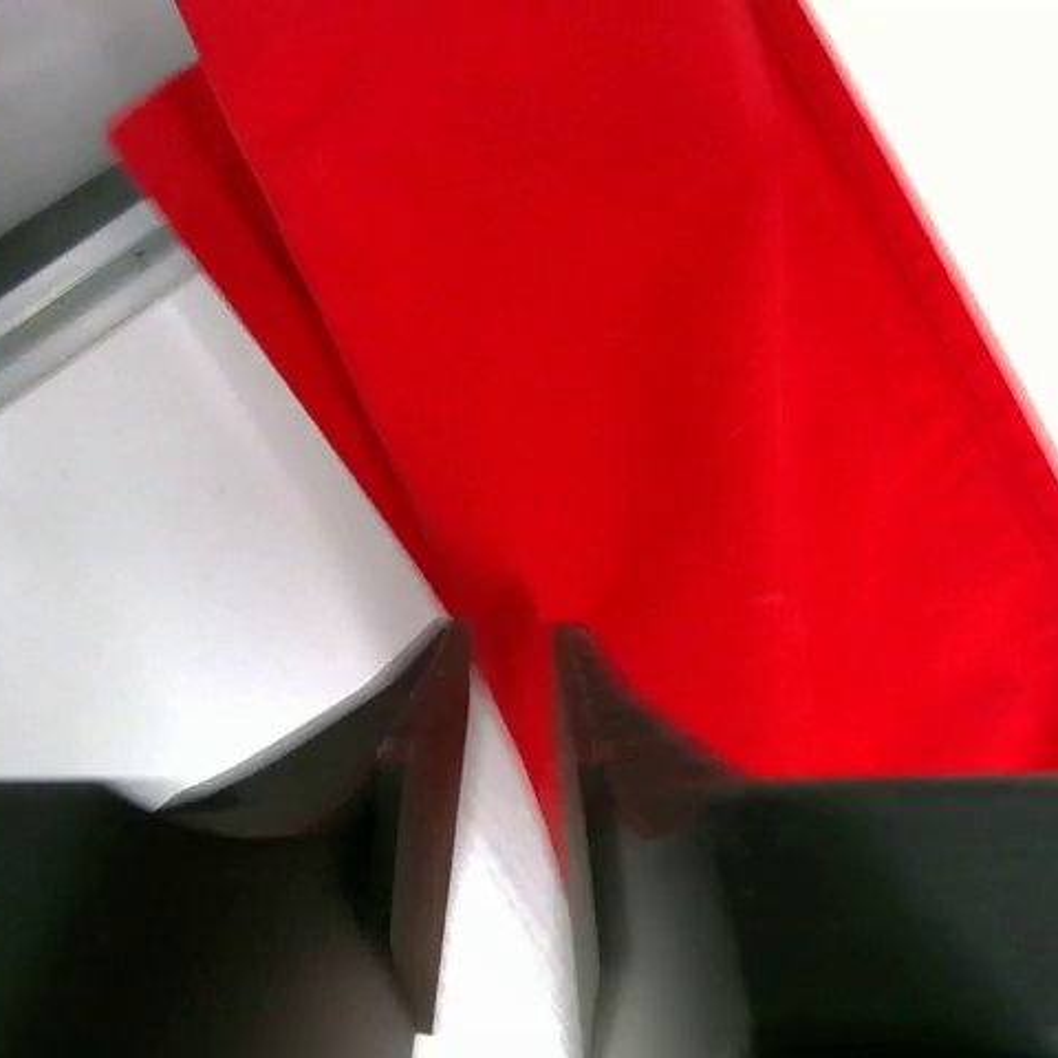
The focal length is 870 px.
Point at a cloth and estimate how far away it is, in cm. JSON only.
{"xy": [589, 270], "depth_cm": 22.1}
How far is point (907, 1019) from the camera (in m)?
0.03
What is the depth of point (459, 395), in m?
0.22
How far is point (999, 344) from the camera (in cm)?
25.0
